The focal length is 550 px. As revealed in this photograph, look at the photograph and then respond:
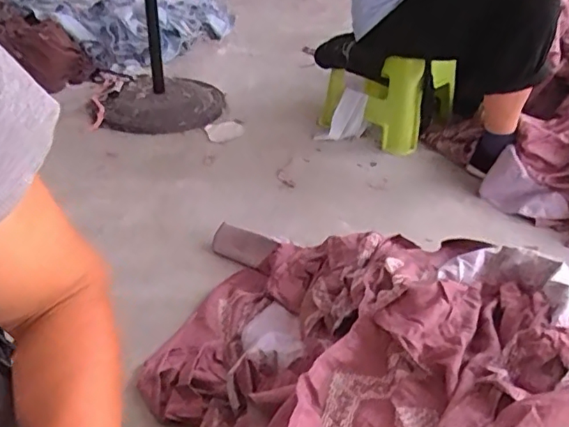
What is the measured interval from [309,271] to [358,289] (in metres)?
0.268

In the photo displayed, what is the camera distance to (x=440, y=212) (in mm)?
1250

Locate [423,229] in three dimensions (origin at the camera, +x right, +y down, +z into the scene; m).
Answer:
(0.302, 0.034, 1.189)

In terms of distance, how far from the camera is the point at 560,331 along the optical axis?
0.416 metres

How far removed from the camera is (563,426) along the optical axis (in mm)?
295

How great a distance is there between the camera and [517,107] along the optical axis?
4.050ft

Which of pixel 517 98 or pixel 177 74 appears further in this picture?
pixel 177 74

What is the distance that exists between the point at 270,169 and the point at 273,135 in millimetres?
214

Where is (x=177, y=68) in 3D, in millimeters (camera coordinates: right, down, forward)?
(-370, -500, 1890)

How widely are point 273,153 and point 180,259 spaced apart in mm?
460

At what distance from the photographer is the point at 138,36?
6.281ft

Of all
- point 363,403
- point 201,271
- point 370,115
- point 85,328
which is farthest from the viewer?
point 370,115

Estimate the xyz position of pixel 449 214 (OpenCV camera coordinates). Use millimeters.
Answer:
(374, 2, 1242)

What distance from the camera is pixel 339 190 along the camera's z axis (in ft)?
4.390

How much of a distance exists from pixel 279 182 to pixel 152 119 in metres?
0.485

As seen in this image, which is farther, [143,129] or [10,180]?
[143,129]

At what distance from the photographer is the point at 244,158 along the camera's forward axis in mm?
1441

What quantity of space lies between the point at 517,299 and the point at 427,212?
770 mm

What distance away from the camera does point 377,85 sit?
1472 millimetres

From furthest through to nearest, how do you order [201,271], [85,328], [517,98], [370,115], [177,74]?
[177,74] → [370,115] → [517,98] → [201,271] → [85,328]

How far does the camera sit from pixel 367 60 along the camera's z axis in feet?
4.724

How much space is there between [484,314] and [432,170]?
992 millimetres

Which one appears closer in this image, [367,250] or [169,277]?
[367,250]
